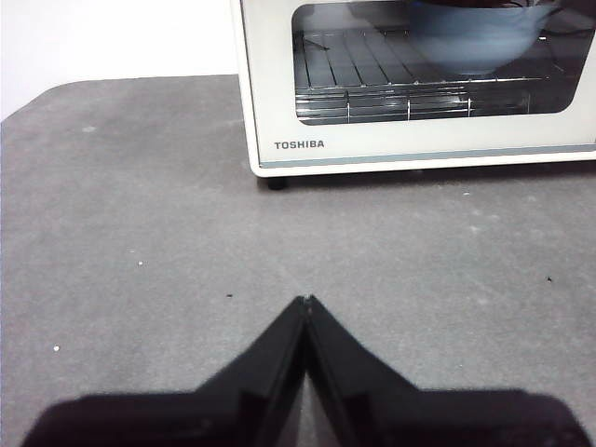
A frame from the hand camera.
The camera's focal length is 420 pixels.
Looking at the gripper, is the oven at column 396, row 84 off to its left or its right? right
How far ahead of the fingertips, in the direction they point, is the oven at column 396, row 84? approximately 24.1 cm
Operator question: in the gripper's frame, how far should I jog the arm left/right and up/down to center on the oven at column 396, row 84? right 7.0 cm; up 5.8 cm
